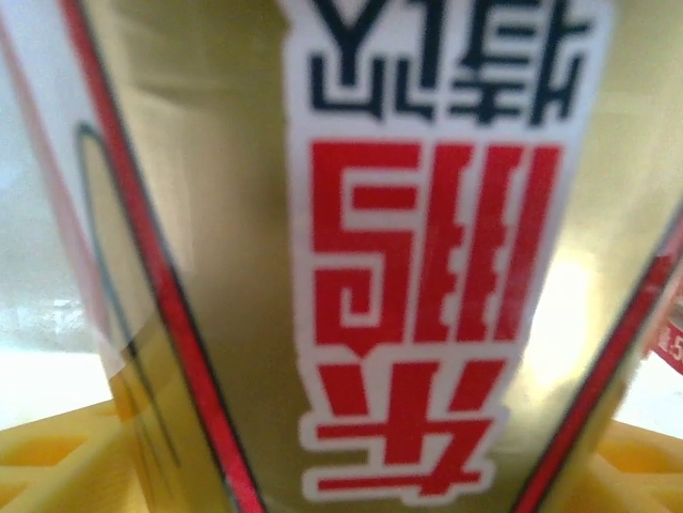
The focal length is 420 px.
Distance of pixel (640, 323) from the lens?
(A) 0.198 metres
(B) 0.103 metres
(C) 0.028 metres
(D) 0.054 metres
(D) 0.054 metres
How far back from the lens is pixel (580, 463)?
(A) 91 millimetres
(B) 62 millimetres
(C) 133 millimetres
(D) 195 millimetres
(B) 62 millimetres
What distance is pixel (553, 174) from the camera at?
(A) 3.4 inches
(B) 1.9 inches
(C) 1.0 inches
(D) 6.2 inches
(B) 1.9 inches
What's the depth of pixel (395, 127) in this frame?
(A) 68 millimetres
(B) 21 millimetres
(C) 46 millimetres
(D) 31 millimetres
(C) 46 millimetres
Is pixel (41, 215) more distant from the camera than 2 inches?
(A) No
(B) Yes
(B) Yes
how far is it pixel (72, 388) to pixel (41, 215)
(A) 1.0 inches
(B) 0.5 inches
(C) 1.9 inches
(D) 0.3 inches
(C) 1.9 inches
